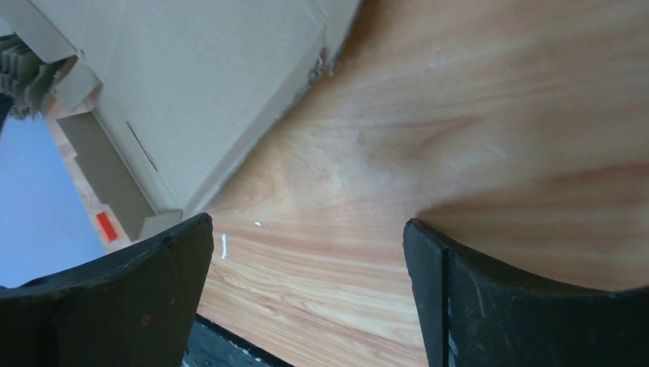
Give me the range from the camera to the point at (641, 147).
About 90 millimetres.
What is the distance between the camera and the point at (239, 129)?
About 213 millimetres.
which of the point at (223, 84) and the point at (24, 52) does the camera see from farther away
The point at (24, 52).
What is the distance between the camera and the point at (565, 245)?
About 111 millimetres.
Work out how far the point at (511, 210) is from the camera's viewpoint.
About 119 millimetres.
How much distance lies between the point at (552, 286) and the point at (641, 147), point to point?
About 54 millimetres.
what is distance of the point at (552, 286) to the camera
About 70 millimetres.
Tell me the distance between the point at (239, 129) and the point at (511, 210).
About 161 millimetres.
